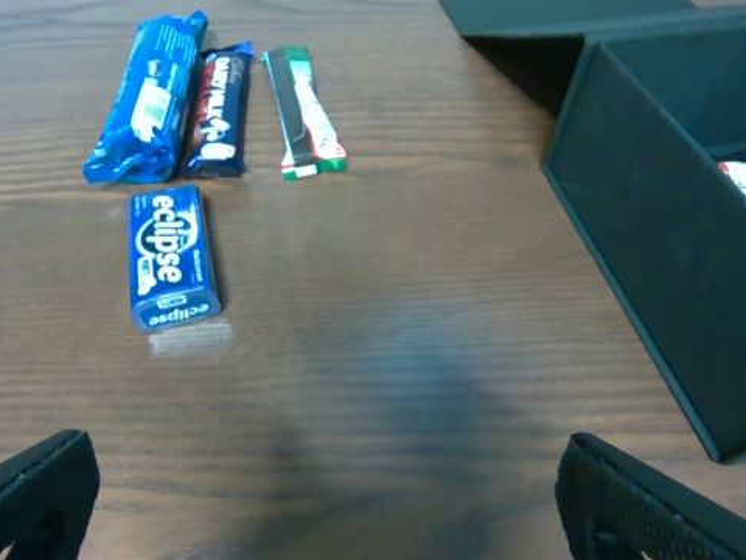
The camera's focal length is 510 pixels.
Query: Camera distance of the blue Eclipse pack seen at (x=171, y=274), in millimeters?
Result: 237
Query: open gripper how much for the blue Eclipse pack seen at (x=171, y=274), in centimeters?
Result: 3.8
